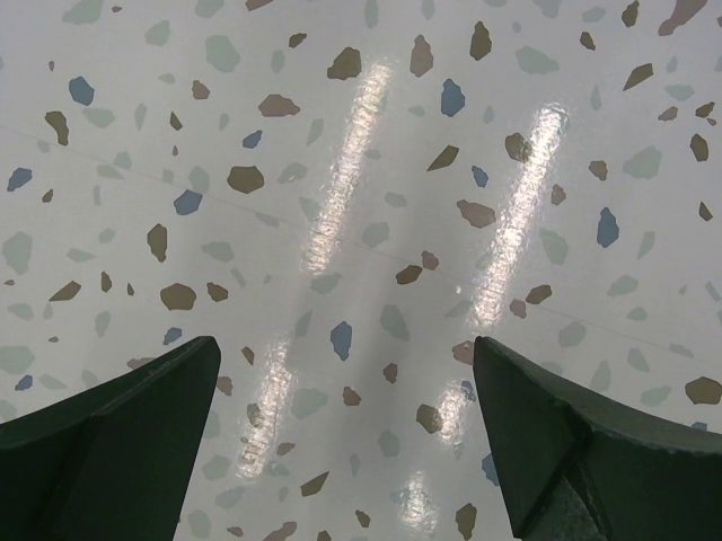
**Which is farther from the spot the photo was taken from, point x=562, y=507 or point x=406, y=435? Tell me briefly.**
I'd go with point x=406, y=435.

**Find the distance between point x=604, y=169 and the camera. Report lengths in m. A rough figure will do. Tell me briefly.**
0.22 m or so.

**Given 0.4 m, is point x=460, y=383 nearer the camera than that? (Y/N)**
Y

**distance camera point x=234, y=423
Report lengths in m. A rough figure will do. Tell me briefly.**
I'd say 0.23 m.

